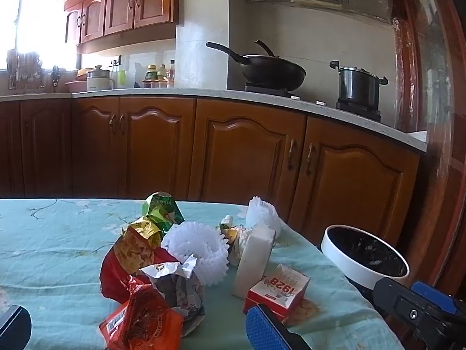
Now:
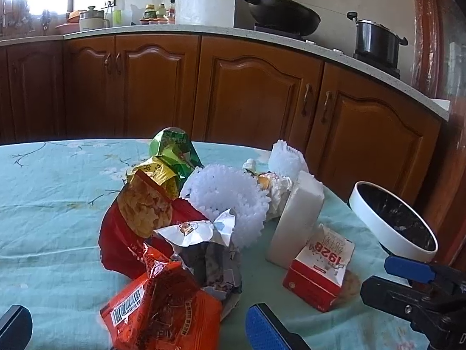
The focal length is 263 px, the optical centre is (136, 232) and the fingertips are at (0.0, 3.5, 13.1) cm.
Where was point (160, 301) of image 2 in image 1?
[139, 312]
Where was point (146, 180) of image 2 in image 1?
[135, 235]
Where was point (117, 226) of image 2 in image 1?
[113, 266]
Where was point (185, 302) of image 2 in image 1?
[158, 315]
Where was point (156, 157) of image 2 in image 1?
[146, 216]
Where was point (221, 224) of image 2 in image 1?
[187, 264]
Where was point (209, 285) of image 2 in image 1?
[177, 306]
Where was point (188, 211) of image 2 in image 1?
[165, 256]
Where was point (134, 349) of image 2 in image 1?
[121, 346]
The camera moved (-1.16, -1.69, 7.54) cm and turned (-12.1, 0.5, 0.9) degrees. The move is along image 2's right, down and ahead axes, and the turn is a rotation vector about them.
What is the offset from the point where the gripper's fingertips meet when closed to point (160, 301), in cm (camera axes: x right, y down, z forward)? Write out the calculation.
Same point in image 1: (139, 312)
Lens distortion: small
Corrected for the turn = (139, 312) rotated by (12.1, -0.5, -0.9) degrees = (137, 254)
Disparity in y = 254 - 301 = -47 px
Pixels from centre = 254 - 232 = 22 px
Depth = (focal length · move down - pixels from centre · move ahead) / disparity = (263 · (-1.69) - 22 · 7.54) / (-47) = (-444.47 - 165.88) / (-47) = -610.35 / (-47) = 13.0 cm
Right of the camera = (x - centre x) · depth / focal length = (160 - 136) · 13.0 / 263 = 1.2 cm
Down from the camera = (y - centre y) · depth / focal length = (301 - 232) · 13.0 / 263 = 3.4 cm
Offset = (right, down, depth) - fingertips = (1.2, 3.4, 13.0) - (0.0, 3.5, 13.1) = (1.2, -0.1, -0.1) cm
Would closing now pinch that exact spot? yes
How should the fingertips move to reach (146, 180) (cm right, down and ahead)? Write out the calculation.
Same point in image 1: (135, 235)
Lens distortion: small
Corrected for the turn = (135, 235) rotated by (12.1, -0.5, -0.9) degrees = (132, 179)
Disparity in x = 132 - 146 = -14 px
Pixels from centre = 132 - 136 = -4 px
Depth = (focal length · move right - pixels from centre · move ahead) / disparity = (263 · (-1.16) - (-4) · 7.54) / (-14) = (-305.08 - (-30.16)) / (-14) = -274.92 / (-14) = 19.6 cm
Right of the camera = (x - centre x) · depth / focal length = (146 - 136) · 19.6 / 263 = 0.7 cm
Down from the camera = (y - centre y) · depth / focal length = (180 - 232) · 19.6 / 263 = -3.9 cm
Offset = (right, down, depth) - fingertips = (0.7, -3.9, 19.6) - (0.0, 3.5, 13.1) = (0.7, -7.4, 6.5) cm
Would closing now pinch that exact spot? no
